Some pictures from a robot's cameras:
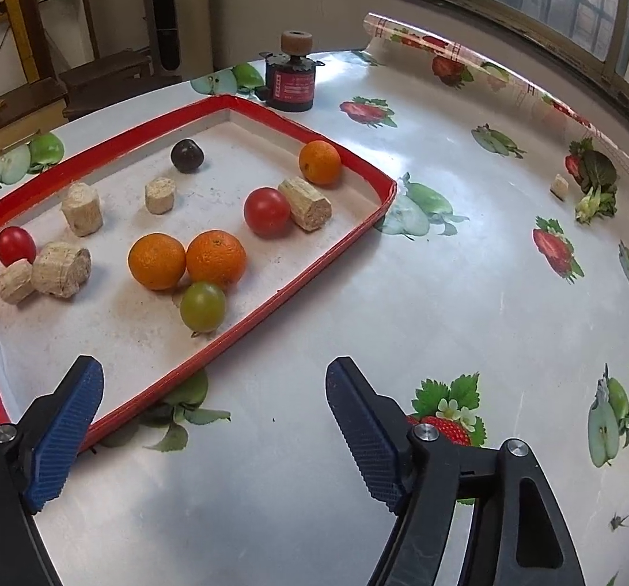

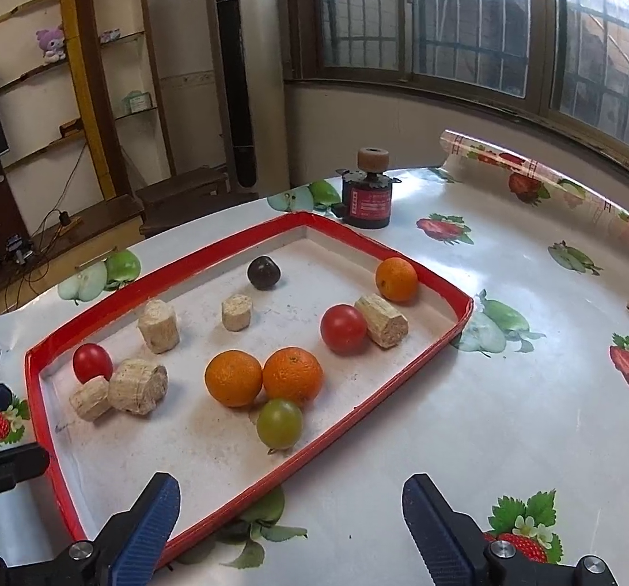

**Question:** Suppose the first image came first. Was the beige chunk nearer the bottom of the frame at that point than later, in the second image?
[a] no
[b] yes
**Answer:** a

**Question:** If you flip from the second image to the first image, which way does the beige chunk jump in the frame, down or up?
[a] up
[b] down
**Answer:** a

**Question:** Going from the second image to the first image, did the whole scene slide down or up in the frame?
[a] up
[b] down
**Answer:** a

